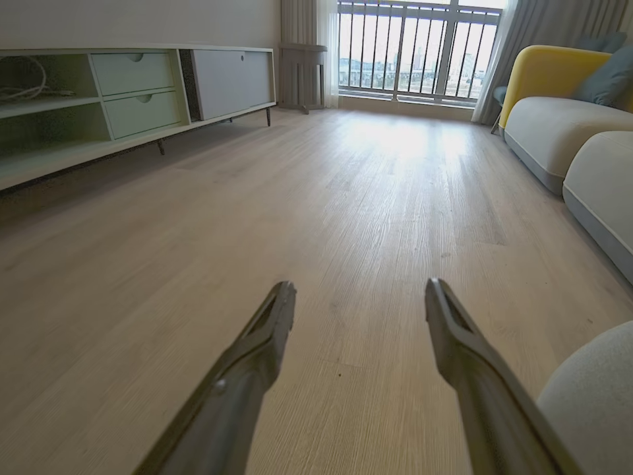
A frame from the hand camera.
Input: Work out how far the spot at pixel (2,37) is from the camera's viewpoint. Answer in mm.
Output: 1204 mm
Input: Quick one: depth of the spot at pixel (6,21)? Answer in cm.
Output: 120.7 cm
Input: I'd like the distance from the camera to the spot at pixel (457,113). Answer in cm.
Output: 311.3 cm
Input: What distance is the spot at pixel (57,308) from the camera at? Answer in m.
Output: 0.792 m
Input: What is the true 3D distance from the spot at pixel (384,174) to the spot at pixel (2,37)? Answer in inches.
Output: 60.9 in
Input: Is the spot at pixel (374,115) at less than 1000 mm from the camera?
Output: nope
